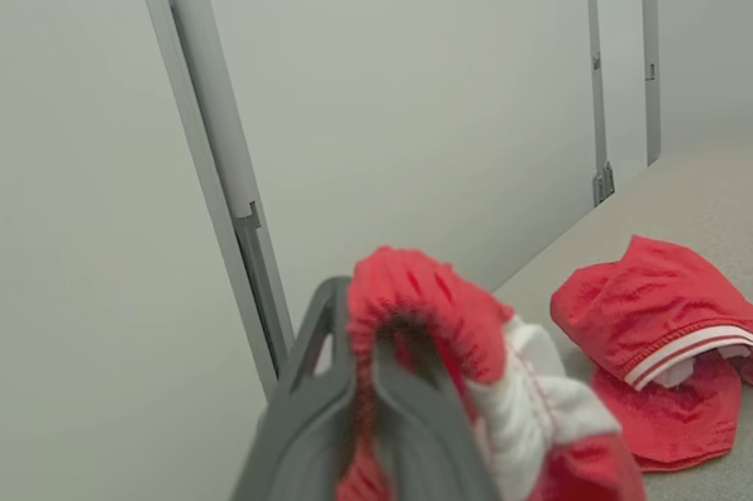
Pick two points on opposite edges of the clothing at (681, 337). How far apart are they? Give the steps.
Real span ≈ 15.5 cm
Endpoints: (628, 247), (735, 429)
Apparent span = √((735 - 628)² + (429 - 247)²) = 211 px
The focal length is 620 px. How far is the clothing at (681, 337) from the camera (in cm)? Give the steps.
Depth = focal length × real span / apparent span = 620 × 15.5 / 211 = 45.5 cm
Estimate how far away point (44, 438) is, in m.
0.599
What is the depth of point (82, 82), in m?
0.586
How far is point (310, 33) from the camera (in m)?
0.782
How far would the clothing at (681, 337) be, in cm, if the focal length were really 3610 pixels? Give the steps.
Depth = focal length × real span / apparent span = 3610 × 15.5 / 211 = 265.2 cm
